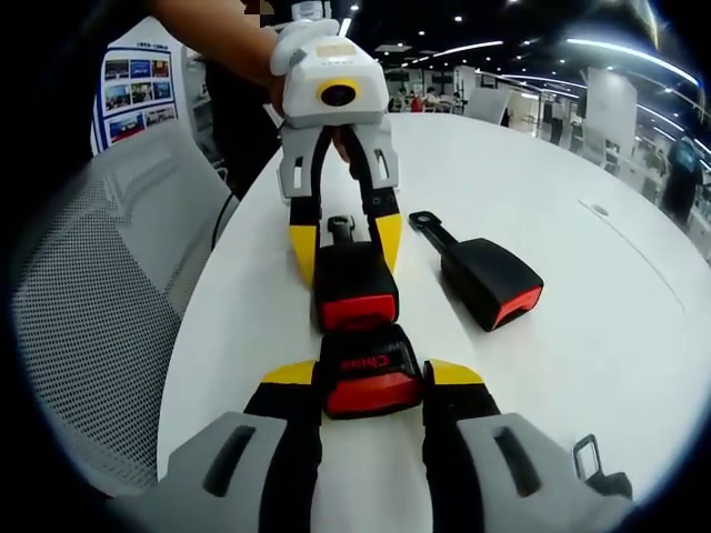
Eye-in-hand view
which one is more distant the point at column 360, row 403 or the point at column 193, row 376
point at column 193, row 376
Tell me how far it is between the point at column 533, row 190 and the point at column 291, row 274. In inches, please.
16.5
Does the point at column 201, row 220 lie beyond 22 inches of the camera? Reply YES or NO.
NO.
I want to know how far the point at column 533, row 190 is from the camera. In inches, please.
13.0
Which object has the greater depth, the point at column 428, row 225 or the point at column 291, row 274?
point at column 428, row 225
